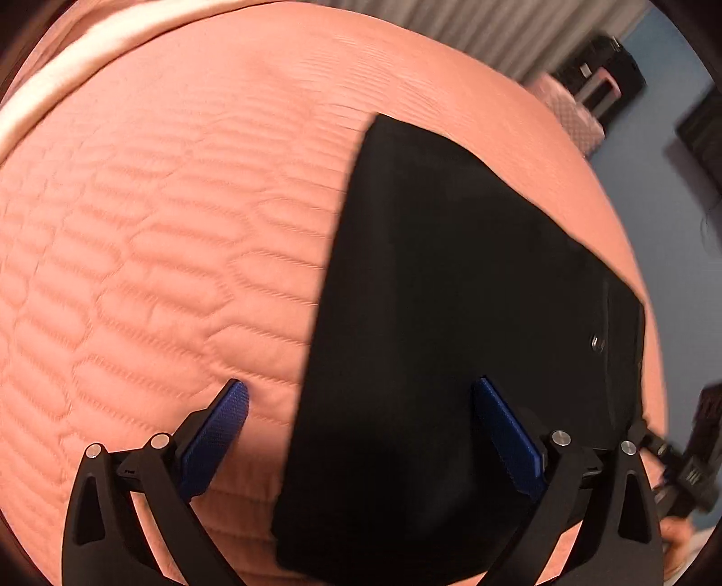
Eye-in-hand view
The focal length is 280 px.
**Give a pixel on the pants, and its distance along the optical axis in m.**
(451,316), 0.160 meters

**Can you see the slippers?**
no

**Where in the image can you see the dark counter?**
not in view

